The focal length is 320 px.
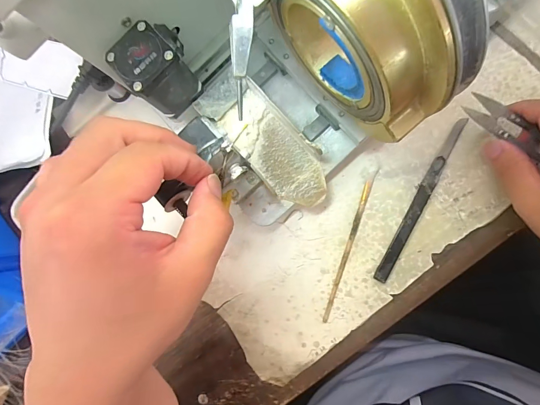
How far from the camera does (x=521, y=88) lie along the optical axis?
288mm

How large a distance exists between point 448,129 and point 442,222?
0.086 m

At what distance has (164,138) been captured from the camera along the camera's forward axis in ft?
0.551

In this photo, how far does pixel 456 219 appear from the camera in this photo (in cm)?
29.0

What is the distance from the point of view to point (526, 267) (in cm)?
31.6

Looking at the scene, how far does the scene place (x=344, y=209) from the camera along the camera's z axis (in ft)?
1.007

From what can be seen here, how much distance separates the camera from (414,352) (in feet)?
1.126

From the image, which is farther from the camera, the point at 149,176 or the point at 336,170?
the point at 336,170

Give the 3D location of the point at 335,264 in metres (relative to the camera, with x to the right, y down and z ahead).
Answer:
(0.063, 0.060, 0.304)

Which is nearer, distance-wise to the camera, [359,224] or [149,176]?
[149,176]

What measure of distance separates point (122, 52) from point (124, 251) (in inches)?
6.59

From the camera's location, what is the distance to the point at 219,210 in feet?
0.539

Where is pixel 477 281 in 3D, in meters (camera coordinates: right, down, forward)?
(0.229, 0.087, 0.349)

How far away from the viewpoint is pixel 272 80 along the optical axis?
0.984 feet

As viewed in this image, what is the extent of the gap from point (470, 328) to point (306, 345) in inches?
7.59

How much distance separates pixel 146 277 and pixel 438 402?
263 mm

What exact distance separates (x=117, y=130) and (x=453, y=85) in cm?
15.5

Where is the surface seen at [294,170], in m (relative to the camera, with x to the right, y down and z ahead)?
(0.022, -0.029, 0.291)

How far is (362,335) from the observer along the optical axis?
299 mm
